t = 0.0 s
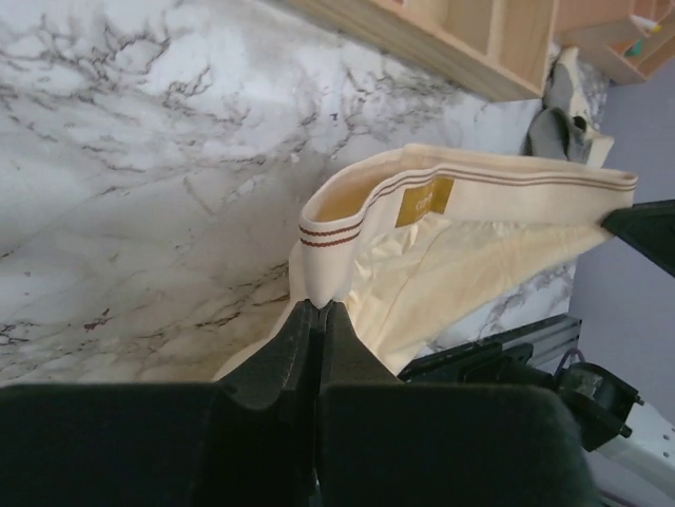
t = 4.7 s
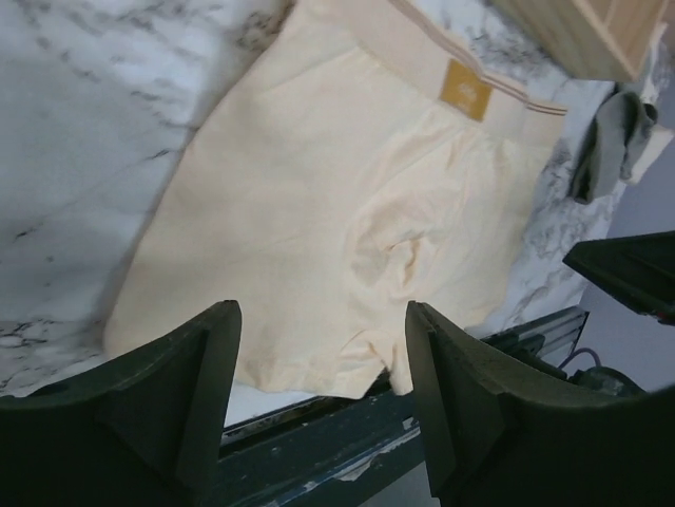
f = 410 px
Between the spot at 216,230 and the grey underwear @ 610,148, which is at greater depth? the grey underwear @ 610,148
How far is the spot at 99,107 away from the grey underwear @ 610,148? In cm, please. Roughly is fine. 52 centimetres
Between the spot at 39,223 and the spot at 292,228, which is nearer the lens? the spot at 39,223
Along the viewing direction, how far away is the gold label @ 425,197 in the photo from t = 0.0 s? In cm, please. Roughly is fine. 23 centimetres
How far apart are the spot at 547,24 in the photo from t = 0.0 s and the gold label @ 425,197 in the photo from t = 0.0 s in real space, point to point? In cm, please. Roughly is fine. 30 centimetres
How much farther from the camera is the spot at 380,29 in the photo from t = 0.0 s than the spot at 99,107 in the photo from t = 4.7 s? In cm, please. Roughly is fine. 14 centimetres
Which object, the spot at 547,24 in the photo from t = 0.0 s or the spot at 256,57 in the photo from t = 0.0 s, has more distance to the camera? the spot at 547,24 in the photo from t = 0.0 s
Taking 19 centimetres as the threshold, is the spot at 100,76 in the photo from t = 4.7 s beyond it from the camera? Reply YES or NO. NO
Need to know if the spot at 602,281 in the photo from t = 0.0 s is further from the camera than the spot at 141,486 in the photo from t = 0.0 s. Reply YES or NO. YES
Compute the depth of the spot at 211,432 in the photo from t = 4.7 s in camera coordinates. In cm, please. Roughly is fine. 12 centimetres
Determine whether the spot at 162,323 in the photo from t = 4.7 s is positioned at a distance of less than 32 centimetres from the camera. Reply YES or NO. YES
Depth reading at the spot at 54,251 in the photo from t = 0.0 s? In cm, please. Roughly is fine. 20 centimetres
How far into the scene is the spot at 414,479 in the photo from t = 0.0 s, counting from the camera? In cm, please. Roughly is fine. 3 centimetres
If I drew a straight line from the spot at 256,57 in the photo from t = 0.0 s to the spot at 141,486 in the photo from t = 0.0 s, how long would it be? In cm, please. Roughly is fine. 26 centimetres
